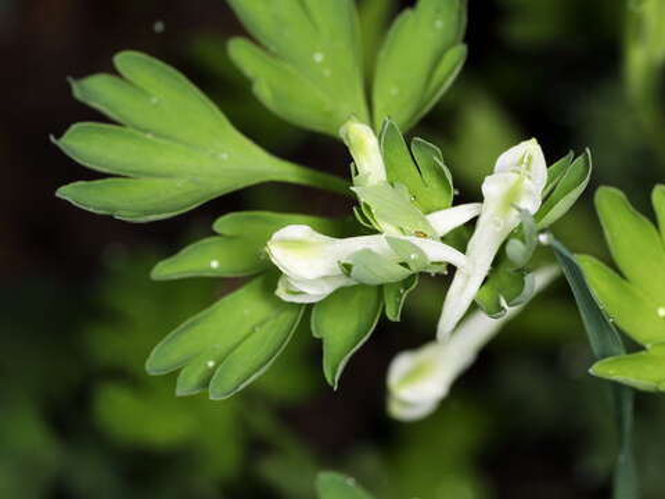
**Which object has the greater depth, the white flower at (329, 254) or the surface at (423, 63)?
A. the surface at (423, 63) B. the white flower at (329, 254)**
A. the surface at (423, 63)

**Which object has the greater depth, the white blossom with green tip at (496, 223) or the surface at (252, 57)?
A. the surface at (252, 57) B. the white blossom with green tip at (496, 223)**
A. the surface at (252, 57)

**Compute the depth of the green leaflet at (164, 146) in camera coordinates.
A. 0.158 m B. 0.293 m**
A. 0.158 m

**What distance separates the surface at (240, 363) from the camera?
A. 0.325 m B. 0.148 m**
B. 0.148 m

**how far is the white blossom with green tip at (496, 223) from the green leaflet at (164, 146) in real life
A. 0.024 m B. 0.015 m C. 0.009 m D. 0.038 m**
D. 0.038 m

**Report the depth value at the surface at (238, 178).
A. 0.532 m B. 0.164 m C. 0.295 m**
B. 0.164 m

